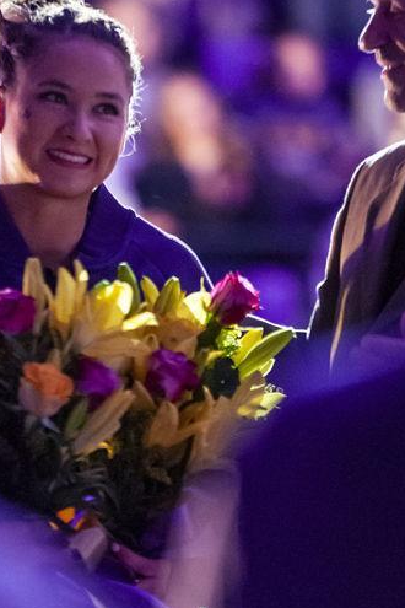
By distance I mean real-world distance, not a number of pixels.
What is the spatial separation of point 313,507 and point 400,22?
4377 millimetres

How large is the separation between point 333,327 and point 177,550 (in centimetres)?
148

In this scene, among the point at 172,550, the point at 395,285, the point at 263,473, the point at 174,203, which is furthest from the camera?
the point at 174,203

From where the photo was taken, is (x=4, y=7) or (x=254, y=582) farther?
(x=4, y=7)

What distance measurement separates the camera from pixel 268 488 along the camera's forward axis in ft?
5.97

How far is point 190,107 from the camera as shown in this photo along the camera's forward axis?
16068 mm

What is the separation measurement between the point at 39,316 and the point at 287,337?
58cm

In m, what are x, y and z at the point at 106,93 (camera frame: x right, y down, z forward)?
(-0.15, -0.34, 5.99)

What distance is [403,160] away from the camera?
245 inches

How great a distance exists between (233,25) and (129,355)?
1216 centimetres

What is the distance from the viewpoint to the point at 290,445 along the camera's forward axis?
71.3 inches

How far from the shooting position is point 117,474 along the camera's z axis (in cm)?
495

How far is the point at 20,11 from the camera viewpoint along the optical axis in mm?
6152

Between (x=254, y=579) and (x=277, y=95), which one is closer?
(x=254, y=579)

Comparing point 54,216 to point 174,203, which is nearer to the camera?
point 54,216

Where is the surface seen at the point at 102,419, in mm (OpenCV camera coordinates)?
(-127, 147, 4767)

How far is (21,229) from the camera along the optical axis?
5.94m

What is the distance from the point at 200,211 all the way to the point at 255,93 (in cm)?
126

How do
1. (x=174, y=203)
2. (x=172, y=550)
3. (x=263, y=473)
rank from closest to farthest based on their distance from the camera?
(x=263, y=473) < (x=172, y=550) < (x=174, y=203)

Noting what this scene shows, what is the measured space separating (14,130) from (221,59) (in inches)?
428

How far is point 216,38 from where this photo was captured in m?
16.9

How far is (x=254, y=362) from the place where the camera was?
206 inches

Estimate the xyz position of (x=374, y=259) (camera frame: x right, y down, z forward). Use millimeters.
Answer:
(274, -70, 5963)
